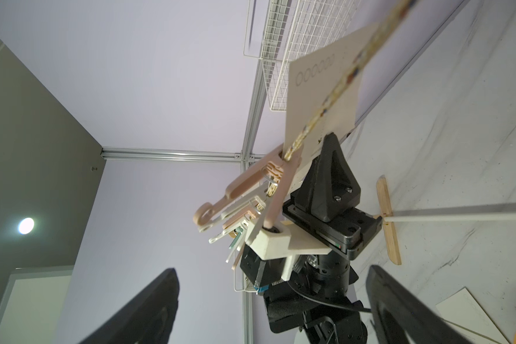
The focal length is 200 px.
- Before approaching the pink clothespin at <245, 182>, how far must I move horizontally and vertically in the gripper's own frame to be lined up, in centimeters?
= left 1.7 / up 2.1
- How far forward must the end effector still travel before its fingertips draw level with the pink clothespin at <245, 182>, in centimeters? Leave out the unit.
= 4.8
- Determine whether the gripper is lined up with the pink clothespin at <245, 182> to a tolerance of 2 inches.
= yes
